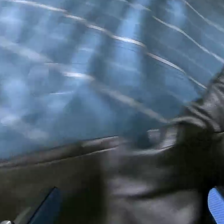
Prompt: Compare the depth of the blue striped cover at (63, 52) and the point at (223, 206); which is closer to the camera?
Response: The point at (223, 206).

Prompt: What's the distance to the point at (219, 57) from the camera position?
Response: 21.9 cm.

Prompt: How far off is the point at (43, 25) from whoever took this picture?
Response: 17.1 cm.

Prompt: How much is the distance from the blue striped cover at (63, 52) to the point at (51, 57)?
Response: 1.2 cm.

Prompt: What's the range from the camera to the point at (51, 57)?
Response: 16.3 cm.

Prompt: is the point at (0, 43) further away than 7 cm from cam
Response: Yep.

